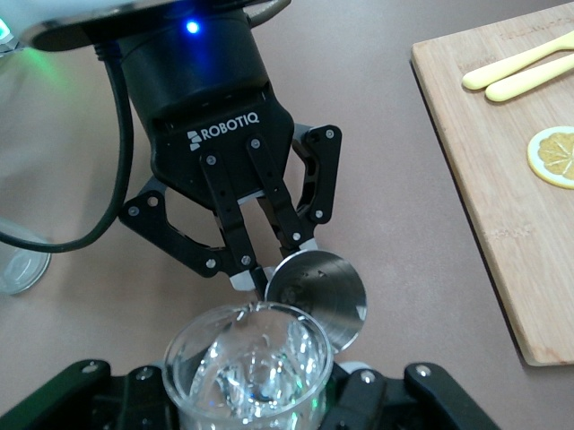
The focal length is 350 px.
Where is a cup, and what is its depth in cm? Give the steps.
Location: (249, 366)
Endpoints: (164, 365), (332, 365)
Span in pixels = 332 - 164 = 168 px
Physical span ≈ 5.2 cm
Depth = focal length · physical span / span in pixels = 350 · 5.2 / 168 = 10.8 cm
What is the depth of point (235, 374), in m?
0.108
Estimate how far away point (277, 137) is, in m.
0.178
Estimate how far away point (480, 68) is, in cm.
33.1
